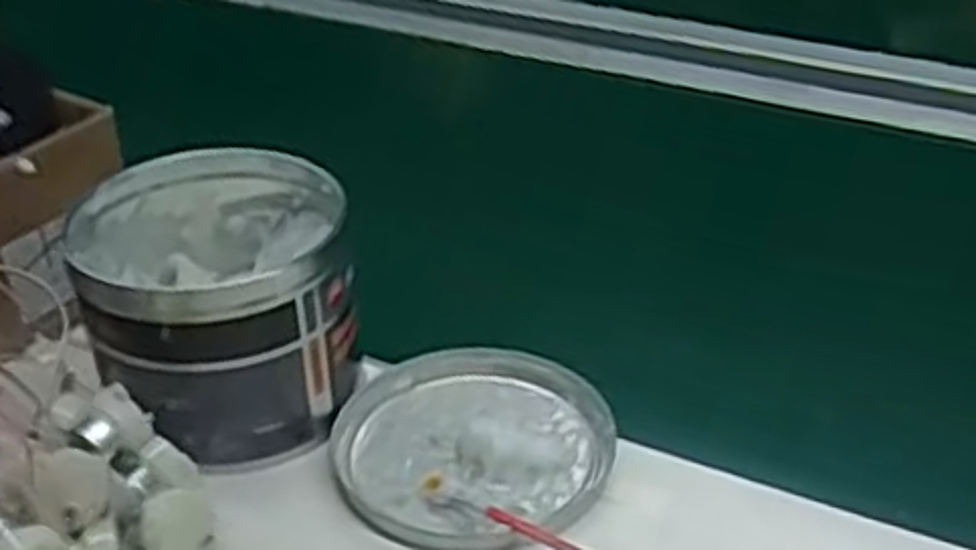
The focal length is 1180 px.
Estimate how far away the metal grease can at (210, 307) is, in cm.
57.1
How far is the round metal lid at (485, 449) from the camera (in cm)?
55.9
